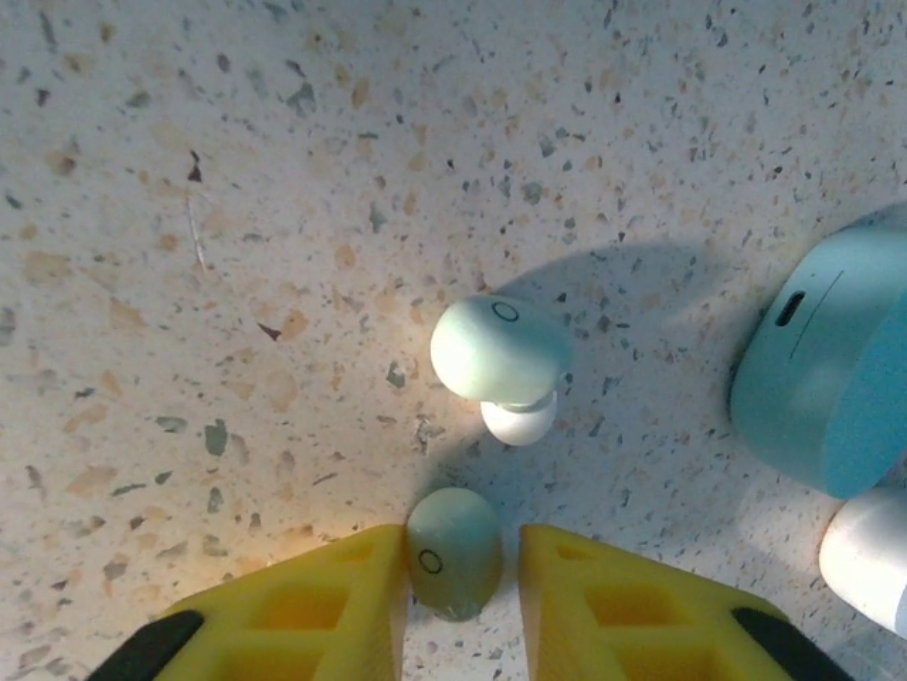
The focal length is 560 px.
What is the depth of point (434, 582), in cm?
8.8
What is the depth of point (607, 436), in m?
0.111
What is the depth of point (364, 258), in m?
0.076
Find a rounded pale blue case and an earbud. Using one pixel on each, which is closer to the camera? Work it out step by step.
Rounded pale blue case: pixel (819, 382), depth: about 10.6 cm
Earbud: pixel (502, 353), depth: about 7.6 cm
Compare the depths: 7.6 < 10.6
Answer: earbud
